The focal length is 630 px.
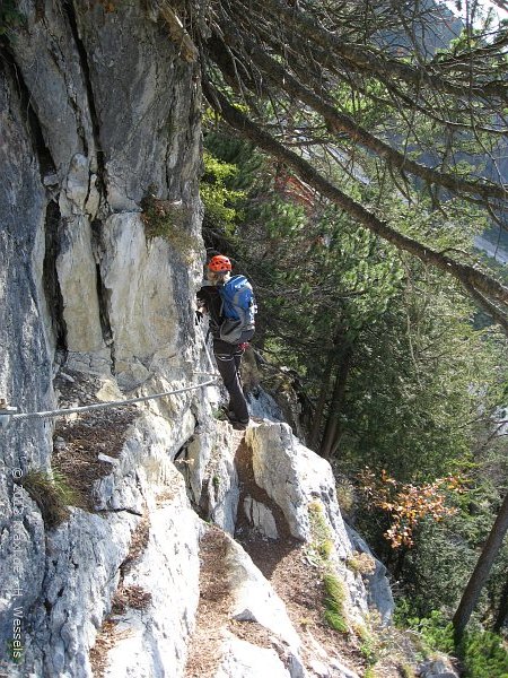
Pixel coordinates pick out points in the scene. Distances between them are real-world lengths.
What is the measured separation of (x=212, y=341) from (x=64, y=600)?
4.59m

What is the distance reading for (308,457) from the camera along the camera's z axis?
10008mm

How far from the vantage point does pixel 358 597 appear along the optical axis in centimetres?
845

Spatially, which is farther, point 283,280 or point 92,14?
point 283,280

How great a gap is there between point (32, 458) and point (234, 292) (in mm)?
3576

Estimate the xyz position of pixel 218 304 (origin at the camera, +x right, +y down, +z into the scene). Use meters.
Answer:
(-0.43, -0.42, 7.62)

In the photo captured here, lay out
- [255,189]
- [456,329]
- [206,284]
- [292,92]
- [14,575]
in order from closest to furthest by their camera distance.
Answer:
1. [14,575]
2. [292,92]
3. [206,284]
4. [255,189]
5. [456,329]

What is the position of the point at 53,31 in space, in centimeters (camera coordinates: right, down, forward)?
(-169, -259, 532)

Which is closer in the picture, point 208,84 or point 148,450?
point 148,450

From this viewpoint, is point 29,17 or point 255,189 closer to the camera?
point 29,17

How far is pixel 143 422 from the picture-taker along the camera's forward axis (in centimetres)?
588

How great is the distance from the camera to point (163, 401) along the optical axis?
6.61 m

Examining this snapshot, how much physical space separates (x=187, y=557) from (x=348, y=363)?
9009mm

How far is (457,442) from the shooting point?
46.2 feet

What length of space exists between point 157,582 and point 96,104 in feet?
13.8

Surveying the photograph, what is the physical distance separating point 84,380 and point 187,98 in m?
3.06

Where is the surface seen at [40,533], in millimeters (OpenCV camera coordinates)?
(-1311, 1193, 3871)

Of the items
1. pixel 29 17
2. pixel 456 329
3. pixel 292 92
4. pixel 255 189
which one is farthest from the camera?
pixel 456 329

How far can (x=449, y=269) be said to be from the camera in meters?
6.16

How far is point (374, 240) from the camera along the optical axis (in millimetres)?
12172

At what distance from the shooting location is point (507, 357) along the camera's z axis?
17422 millimetres

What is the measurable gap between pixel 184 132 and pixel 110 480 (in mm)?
3717

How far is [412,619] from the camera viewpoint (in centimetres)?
1107
